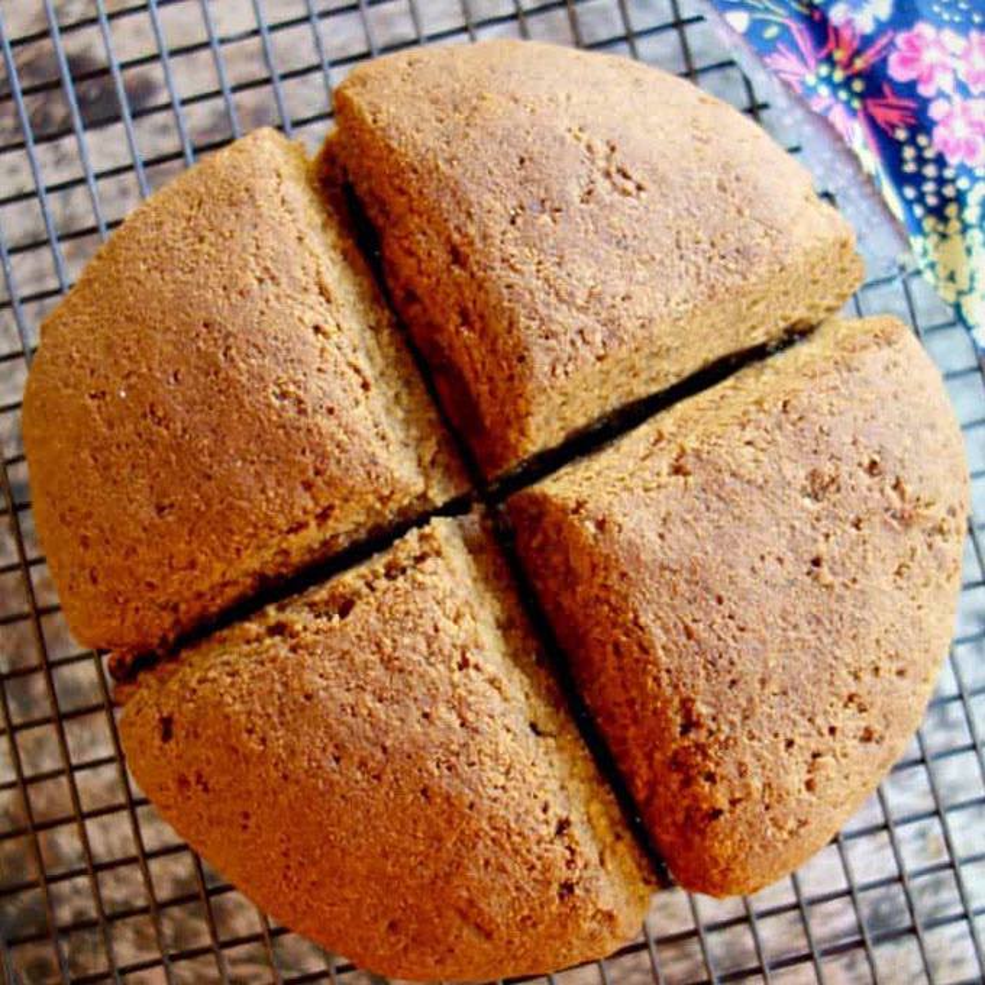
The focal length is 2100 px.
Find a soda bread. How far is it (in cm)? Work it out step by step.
Location: (625, 549)
Opposite edges: (132, 216), (864, 795)
Apparent span = √((864 - 132)² + (795 - 216)²) = 933 px
True span ≈ 20.0 cm
Depth = focal length · true span / apparent span = 2100 · 20.0 / 933 = 45.0 cm
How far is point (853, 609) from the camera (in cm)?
44.6
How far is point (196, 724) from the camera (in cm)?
45.0
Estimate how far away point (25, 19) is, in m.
0.574
